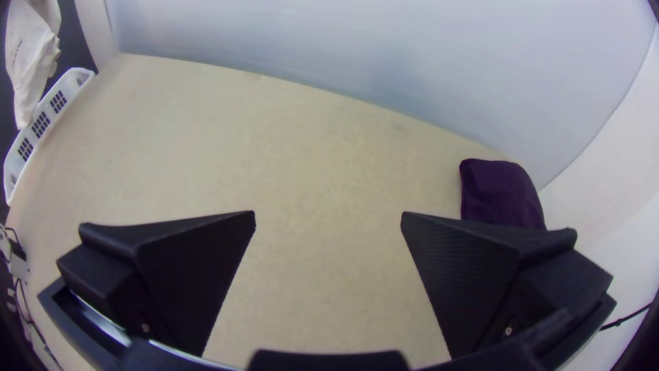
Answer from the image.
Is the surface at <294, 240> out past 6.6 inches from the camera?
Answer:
Yep
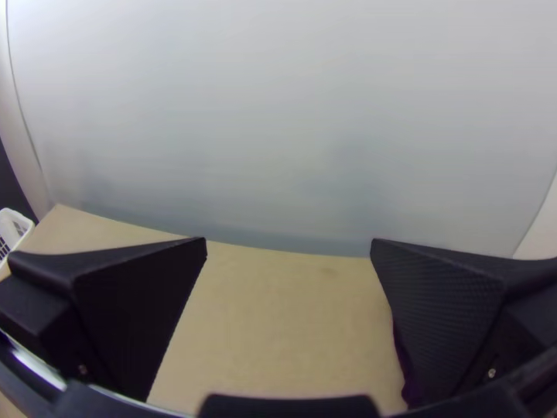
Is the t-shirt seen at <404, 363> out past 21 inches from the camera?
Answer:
Nope
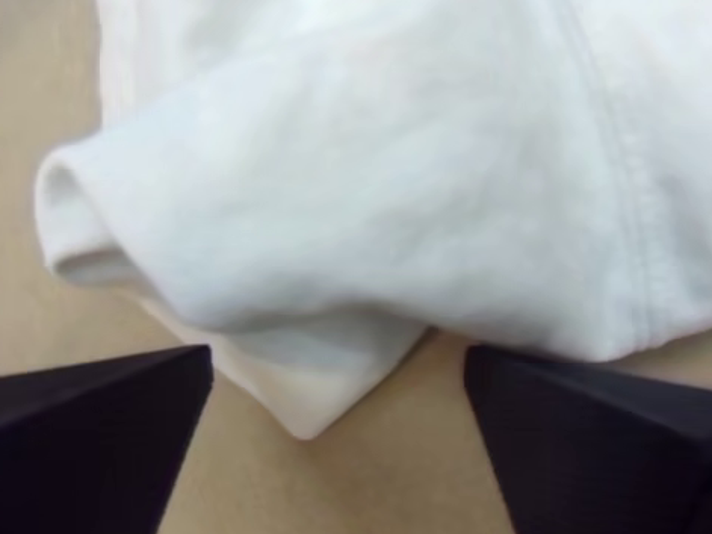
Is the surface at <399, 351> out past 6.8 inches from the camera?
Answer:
Nope
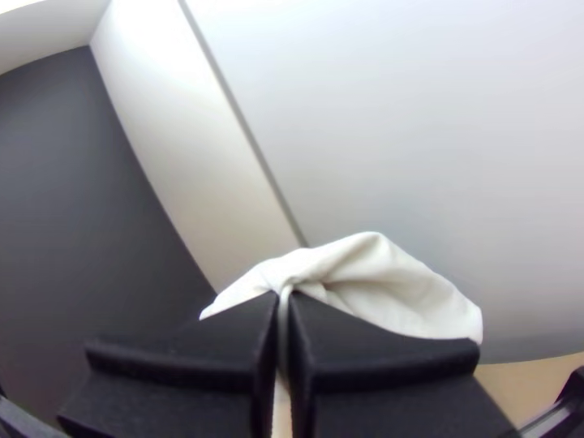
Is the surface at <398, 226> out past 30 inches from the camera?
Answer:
Nope
